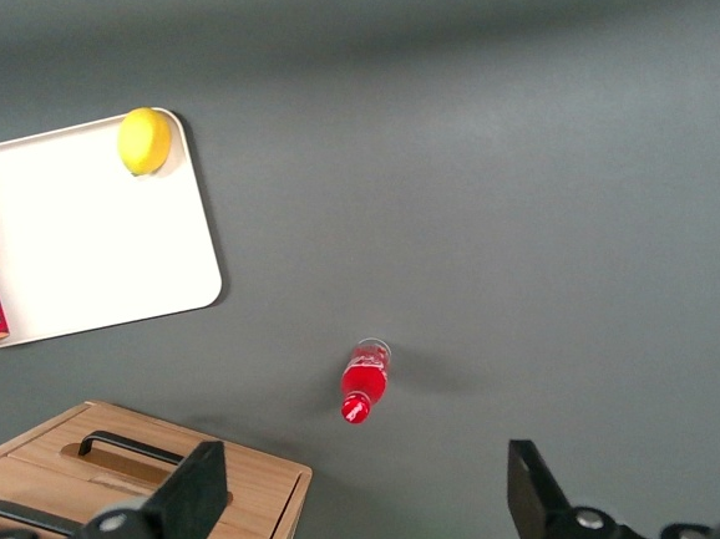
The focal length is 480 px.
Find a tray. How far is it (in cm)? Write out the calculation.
Location: (96, 245)
Edge pixels: (67, 128), (106, 325)
Size in pixels = √((106 − 67)² + (325 − 128)²) = 201 px
Physical size ≈ 26.5 cm
Distance from the camera = focal length × physical size ÷ size in pixels = 480 × 26.5 ÷ 201 = 63.3 cm
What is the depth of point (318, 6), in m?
0.592
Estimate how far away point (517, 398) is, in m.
0.661
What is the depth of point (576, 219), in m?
0.623
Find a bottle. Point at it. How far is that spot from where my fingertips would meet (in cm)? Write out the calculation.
Where the fingertips would meet: pixel (361, 449), depth ≈ 15.5 cm
Bottle: pixel (365, 377), depth ≈ 54.8 cm
Ahead = object depth − fingertip depth = 54.8 − 15.5 = 39.3 cm
Right of the fingertips ≈ -2.0 cm
Down from the fingertips ≈ 5.3 cm
Straight-line distance = √(ahead² + right² + down²) = √(39.3² + (-2.0)² + 5.3²) = 39.7 cm
